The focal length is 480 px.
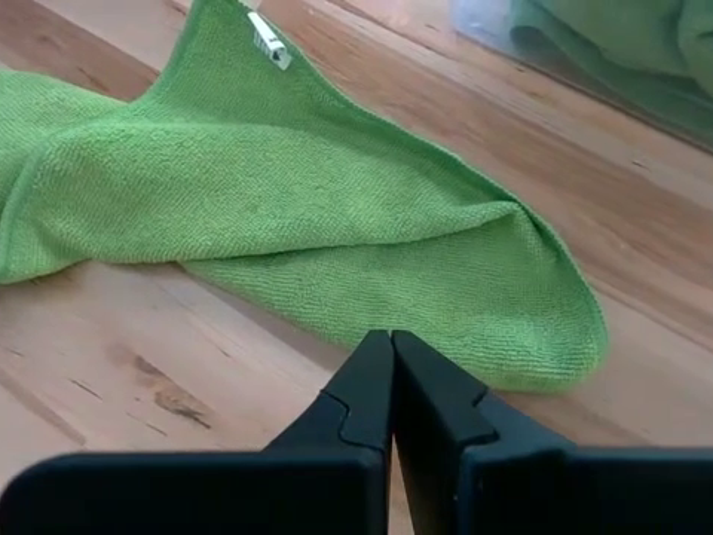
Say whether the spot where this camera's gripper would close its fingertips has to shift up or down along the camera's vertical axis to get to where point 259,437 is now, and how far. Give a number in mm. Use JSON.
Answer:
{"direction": "down", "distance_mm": 59}

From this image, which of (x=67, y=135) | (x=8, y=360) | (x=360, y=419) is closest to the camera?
(x=360, y=419)

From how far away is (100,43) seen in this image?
0.285m

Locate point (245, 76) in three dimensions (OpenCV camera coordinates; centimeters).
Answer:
(-5.7, -9.7, 24.5)

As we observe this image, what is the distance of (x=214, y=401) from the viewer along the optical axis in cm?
22.5

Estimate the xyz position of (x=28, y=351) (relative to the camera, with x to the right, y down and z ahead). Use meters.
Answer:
(-0.164, 0.042, 0.237)

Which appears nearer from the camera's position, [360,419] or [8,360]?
[360,419]

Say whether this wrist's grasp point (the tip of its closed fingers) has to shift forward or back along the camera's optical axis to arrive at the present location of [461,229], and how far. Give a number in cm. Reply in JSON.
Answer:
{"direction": "forward", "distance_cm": 11.5}

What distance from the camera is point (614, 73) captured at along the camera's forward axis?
0.771 feet

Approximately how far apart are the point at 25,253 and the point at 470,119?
0.229 metres

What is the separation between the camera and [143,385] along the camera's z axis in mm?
229

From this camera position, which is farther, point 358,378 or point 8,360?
point 8,360

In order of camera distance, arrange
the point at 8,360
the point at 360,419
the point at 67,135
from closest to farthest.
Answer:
the point at 360,419 → the point at 67,135 → the point at 8,360

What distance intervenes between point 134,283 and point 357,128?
5.39 inches

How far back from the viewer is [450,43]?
269 mm

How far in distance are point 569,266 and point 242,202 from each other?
151 mm

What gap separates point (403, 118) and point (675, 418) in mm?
192

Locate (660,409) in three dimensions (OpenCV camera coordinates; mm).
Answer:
(134, 63, 214)

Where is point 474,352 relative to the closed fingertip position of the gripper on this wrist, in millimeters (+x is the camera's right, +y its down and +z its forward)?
(42, 18, 98)

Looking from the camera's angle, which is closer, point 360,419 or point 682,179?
point 360,419

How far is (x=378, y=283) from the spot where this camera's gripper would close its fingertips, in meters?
0.120

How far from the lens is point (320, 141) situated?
0.241 metres

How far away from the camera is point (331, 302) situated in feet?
0.734

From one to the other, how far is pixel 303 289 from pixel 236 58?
0.404ft

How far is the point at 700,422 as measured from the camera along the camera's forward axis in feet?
0.694

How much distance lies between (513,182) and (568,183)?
0.089 feet

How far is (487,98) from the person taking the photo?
0.259 metres
